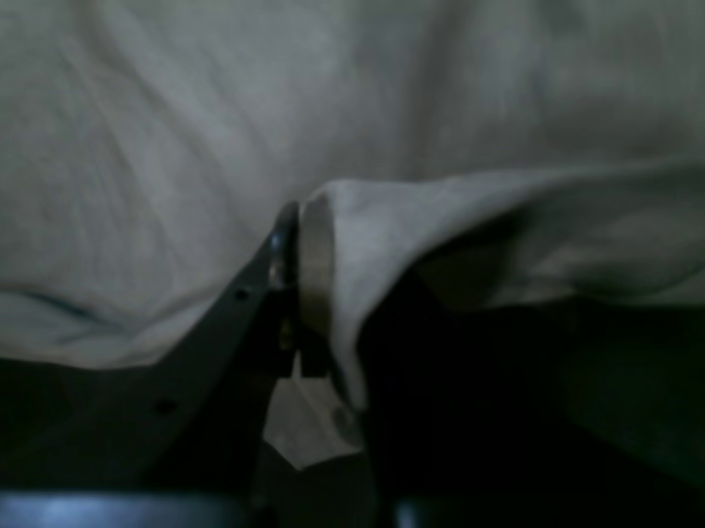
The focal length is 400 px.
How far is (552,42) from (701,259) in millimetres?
73

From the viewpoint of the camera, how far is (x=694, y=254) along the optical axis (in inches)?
4.54

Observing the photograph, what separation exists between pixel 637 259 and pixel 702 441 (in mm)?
57

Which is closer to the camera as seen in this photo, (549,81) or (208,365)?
(208,365)

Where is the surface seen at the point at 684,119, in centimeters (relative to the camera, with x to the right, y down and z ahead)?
(8.8, -3.9, 11.2)

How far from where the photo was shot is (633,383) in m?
0.13

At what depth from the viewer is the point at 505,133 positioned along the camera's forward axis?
13.1 centimetres

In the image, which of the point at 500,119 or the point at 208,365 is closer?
the point at 208,365

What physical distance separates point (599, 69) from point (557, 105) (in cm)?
1.3

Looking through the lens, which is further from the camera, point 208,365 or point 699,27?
point 699,27

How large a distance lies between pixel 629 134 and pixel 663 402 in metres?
0.08

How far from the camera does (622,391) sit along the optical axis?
13.0cm

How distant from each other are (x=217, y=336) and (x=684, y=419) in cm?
13.7

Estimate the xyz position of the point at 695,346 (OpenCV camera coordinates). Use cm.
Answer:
(9.8, 2.4, 12.1)

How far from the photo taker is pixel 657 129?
0.12m

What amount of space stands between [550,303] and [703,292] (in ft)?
0.12

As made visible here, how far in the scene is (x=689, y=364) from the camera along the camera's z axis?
0.12 m

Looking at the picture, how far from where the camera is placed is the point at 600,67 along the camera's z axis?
118 millimetres

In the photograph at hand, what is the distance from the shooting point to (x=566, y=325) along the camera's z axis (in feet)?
0.44

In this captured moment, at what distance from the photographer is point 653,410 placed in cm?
12.7

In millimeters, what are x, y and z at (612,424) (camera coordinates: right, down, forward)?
(82, 51, 132)
